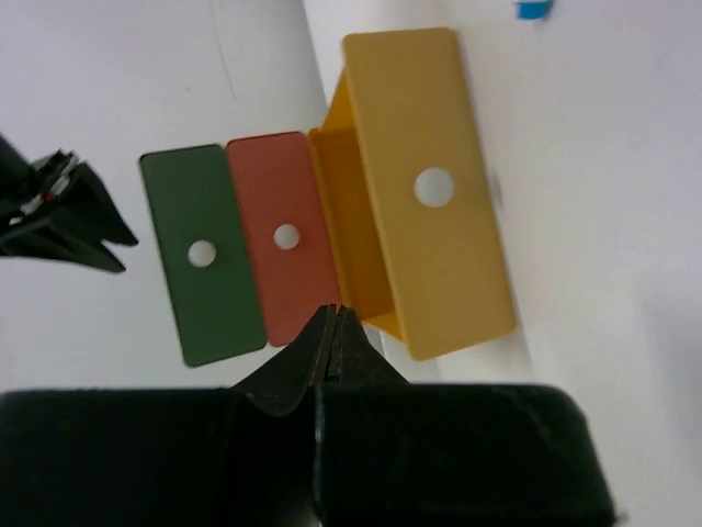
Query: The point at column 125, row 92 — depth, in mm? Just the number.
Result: 688
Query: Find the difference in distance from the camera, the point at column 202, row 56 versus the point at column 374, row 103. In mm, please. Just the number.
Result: 476
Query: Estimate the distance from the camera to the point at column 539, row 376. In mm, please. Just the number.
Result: 234
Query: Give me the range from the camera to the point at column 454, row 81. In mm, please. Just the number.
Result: 242
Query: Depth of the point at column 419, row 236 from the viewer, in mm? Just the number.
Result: 239
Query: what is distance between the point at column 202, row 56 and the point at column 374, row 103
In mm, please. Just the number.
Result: 603
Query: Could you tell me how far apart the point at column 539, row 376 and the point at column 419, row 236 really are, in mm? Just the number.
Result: 101
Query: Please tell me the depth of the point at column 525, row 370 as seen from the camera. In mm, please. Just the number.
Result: 246
